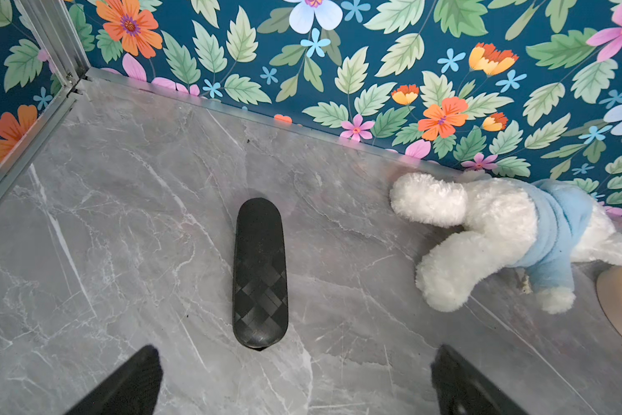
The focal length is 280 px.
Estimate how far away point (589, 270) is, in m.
0.480
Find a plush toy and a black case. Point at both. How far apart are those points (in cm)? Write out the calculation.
Plush toy: pixel (511, 230), depth ≈ 35.2 cm
Black case: pixel (260, 274), depth ≈ 31.2 cm
Offset in the image plane ≈ 31.4 cm
Depth offset = 35.2 - 31.2 = 4.0 cm
Distance = √(offset in the image plane² + depth offset²) = √(31.4² + 4.0²) = 31.7 cm
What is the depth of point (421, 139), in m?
0.484
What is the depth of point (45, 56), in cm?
39.5
